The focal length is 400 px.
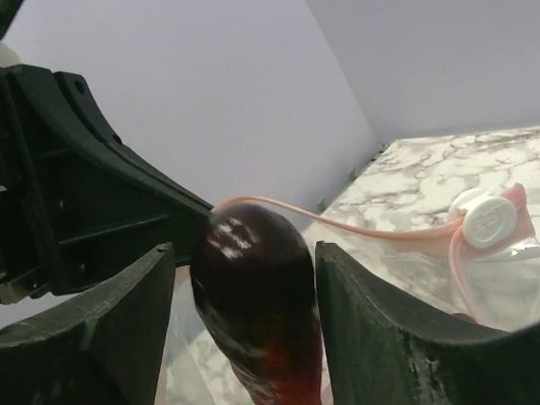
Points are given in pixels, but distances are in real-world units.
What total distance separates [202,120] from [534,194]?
1.660ft

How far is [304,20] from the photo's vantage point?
78.5cm

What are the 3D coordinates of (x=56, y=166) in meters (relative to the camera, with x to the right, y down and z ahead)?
(-0.095, -0.016, 0.173)

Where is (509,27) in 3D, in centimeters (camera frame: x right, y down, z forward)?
(34.0, -24.9, 56.5)

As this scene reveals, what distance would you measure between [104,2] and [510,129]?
0.675 m

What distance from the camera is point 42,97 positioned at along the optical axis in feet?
0.529

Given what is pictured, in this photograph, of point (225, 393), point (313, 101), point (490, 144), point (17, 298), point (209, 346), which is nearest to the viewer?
point (17, 298)

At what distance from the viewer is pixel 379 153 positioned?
0.882 metres

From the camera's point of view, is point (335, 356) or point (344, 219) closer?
point (335, 356)

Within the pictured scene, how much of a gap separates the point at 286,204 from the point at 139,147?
0.987 ft

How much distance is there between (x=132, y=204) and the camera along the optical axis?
177 mm

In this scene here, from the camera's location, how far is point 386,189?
709 millimetres

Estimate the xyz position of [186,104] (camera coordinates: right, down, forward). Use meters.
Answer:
(-0.141, -0.166, 0.670)

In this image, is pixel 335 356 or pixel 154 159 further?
pixel 154 159

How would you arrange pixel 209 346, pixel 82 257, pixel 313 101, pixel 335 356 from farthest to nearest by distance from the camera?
pixel 313 101 > pixel 209 346 > pixel 82 257 > pixel 335 356

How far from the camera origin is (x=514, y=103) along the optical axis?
24.97 inches

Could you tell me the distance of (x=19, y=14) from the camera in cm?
53.3

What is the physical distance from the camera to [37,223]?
0.547ft

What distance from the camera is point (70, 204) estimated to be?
17.7 centimetres

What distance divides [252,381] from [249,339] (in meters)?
0.026

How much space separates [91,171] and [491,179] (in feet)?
1.865

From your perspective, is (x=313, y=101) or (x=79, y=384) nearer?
(x=79, y=384)
